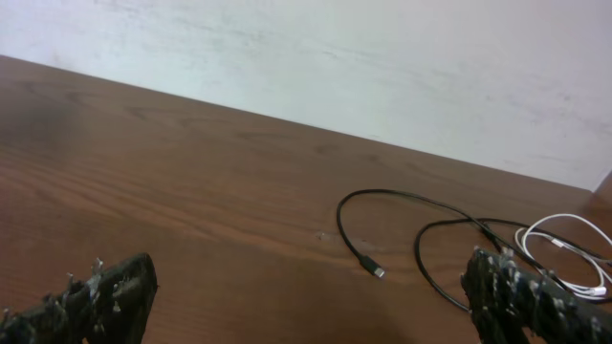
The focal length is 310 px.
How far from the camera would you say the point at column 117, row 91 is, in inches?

23.1 inches, roughly.

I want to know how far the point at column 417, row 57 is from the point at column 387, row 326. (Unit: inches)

Roughly 17.2 inches.

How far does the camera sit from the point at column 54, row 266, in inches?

Somewhere near 10.3 inches.

